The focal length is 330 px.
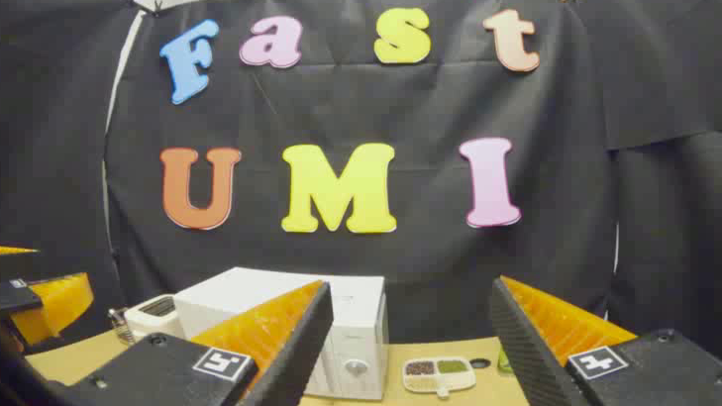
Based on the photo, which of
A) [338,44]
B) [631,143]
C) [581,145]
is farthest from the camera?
[338,44]

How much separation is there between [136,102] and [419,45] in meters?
1.150

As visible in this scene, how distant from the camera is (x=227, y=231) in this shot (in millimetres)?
995

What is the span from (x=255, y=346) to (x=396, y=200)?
87.3cm

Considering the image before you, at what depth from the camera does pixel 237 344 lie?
0.096m

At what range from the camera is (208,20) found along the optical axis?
3.172 ft

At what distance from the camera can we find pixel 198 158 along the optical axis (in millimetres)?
990

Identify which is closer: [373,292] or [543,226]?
[373,292]

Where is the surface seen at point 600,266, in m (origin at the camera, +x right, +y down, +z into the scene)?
(0.766, 0.275, 0.807)

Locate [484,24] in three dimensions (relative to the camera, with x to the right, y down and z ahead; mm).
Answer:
(420, -700, 877)

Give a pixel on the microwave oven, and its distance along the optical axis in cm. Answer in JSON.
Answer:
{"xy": [348, 337], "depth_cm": 51.4}

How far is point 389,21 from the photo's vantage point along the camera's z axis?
0.924 meters

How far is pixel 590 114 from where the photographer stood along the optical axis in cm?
80.6

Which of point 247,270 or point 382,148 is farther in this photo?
point 382,148

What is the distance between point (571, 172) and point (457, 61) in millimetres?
562

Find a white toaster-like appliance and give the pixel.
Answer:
[152,315]

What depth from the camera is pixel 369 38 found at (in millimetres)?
940

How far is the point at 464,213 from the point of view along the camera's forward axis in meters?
0.914

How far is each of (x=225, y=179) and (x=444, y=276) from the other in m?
0.778
